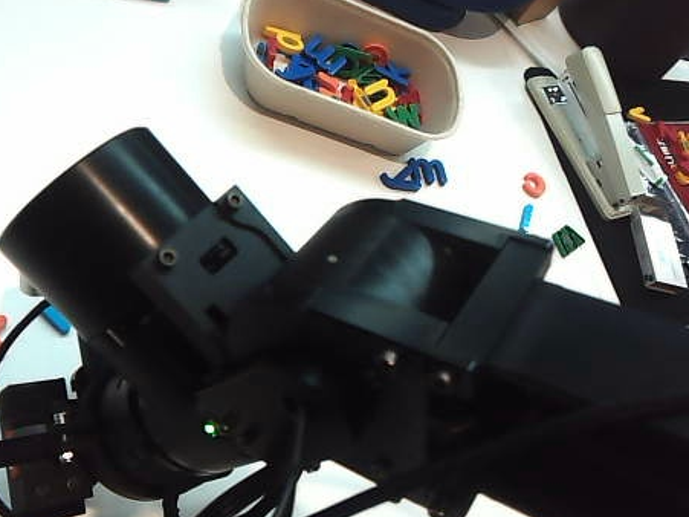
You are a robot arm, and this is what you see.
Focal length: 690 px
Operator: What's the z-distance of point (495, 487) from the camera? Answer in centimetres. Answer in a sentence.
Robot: It's roughly 14.8 cm from the lens.
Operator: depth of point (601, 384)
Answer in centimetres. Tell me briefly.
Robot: Depth: 14.1 cm.
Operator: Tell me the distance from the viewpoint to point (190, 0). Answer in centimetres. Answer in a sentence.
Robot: The depth is 56.5 cm.
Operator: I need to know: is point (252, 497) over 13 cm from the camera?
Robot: yep
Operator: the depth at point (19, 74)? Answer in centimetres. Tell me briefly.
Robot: About 46.7 cm from the camera.
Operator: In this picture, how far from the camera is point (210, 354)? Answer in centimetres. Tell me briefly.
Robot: Close to 18.8 cm.
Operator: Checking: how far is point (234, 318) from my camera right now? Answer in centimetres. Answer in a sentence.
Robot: It's 18.6 cm away.
